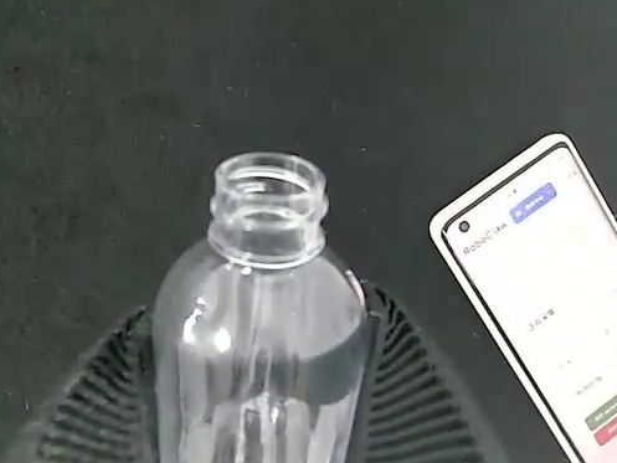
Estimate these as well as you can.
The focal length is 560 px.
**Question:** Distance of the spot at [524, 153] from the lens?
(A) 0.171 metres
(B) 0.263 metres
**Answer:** (B)

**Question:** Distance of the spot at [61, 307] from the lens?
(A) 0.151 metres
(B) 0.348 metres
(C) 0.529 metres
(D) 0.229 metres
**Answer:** (D)

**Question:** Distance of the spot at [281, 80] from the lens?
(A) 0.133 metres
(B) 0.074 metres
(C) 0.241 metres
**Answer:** (C)

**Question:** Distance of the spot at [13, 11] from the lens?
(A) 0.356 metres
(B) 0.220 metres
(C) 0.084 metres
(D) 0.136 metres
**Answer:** (B)

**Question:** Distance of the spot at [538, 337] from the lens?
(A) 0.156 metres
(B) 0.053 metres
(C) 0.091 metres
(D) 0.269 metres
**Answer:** (D)

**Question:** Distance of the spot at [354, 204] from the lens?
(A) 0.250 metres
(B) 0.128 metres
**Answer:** (A)

